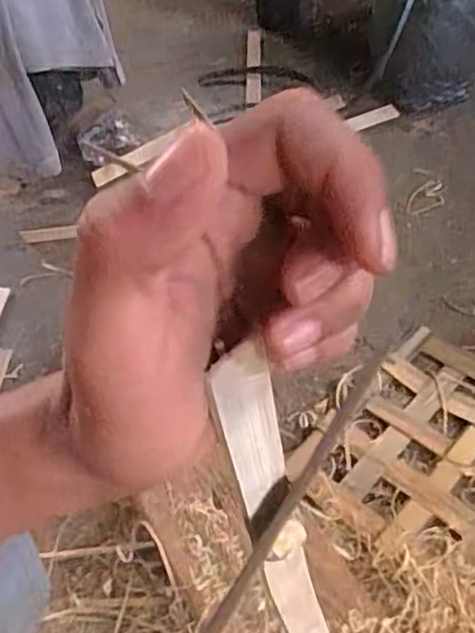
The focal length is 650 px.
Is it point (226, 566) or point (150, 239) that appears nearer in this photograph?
point (150, 239)

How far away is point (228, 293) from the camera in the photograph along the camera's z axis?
0.612 feet

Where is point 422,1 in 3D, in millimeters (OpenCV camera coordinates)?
(240, -410, 835)

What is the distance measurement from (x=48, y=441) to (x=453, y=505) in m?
0.452

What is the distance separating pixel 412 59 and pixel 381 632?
0.736 metres

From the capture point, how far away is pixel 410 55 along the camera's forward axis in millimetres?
885

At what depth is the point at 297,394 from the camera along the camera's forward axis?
2.128 ft

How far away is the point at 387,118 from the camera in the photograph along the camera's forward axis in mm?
947

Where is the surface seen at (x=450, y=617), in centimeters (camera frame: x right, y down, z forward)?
(15.5, 21.9, 47.2)

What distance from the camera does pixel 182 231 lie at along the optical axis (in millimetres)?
133

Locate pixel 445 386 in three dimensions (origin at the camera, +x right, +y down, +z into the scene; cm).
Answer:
(20.2, 6.8, 62.9)

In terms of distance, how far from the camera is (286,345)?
0.171 metres

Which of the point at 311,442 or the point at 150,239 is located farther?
the point at 311,442

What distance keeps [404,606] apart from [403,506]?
0.095m

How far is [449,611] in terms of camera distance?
47.6cm

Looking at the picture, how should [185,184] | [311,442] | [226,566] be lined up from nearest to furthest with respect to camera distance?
[185,184], [226,566], [311,442]

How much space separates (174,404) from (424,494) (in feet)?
1.489

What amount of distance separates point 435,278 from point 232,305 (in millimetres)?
589

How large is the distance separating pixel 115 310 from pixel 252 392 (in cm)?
7.4

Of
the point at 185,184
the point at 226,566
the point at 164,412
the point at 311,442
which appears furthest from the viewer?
the point at 311,442

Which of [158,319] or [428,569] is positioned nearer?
[158,319]

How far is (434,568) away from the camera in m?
0.503

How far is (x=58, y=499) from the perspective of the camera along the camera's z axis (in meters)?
0.193
